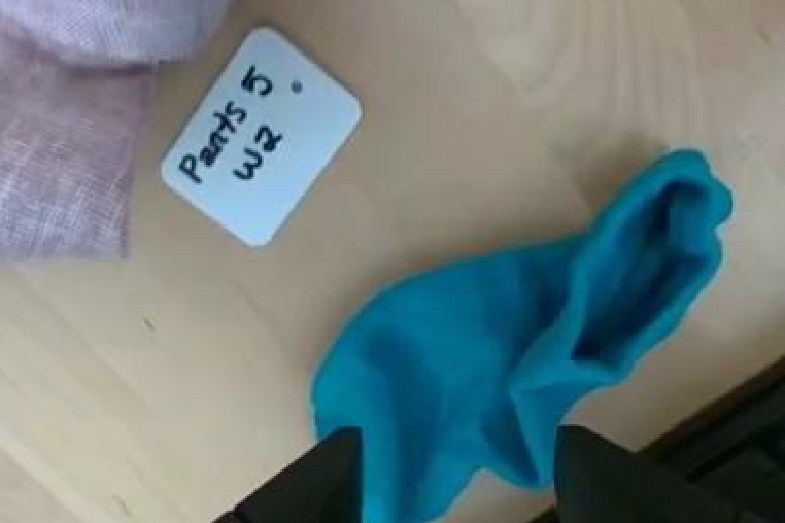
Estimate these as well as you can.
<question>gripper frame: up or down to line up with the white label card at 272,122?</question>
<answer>up</answer>
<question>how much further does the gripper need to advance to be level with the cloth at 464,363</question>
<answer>around 7.6 cm</answer>
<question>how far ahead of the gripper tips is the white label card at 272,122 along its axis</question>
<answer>around 9.2 cm</answer>
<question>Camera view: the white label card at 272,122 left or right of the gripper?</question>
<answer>left</answer>
